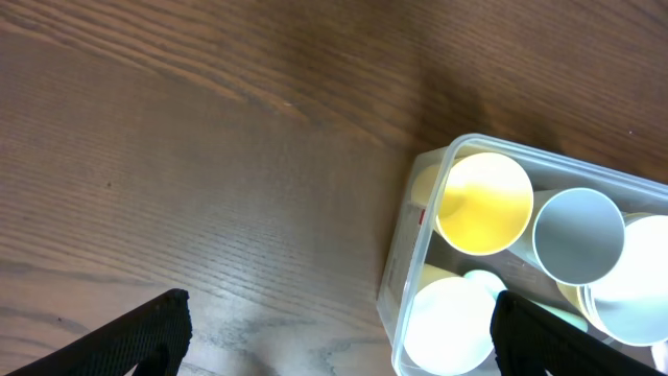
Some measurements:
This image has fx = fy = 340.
Measured in 3D, the distance from pixel 41,93 to pixel 496,145 is 370 millimetres.
In the comparison between pixel 326,101 and pixel 575,337, the closer to the camera is pixel 575,337.
As the crow flies, pixel 574,34 to pixel 602,247 is 218 millimetres.
For pixel 41,93 versus pixel 496,145, the deeper object is pixel 41,93.
Pixel 459,15 appears at a camera distance of 326 millimetres.
The distance from the camera to pixel 574,34 comes out to 342 millimetres.
Pixel 602,247 is at a depth of 269 millimetres.
